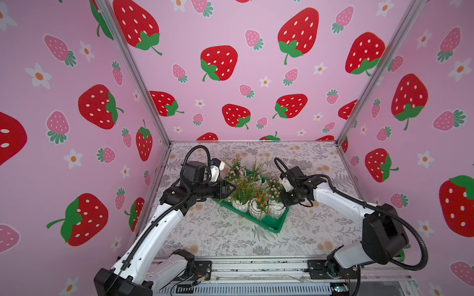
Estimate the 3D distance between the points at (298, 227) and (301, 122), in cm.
64.8
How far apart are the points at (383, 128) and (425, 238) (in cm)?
49.0
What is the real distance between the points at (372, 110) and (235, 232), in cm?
95.2
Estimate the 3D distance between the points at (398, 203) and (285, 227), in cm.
50.3
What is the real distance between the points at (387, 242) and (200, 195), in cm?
52.3
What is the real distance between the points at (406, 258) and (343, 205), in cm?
55.9
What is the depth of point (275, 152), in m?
1.19
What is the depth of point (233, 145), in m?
1.22
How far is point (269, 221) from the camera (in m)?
0.90
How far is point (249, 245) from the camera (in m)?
0.82
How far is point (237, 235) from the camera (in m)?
0.85
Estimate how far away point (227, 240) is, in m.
0.84
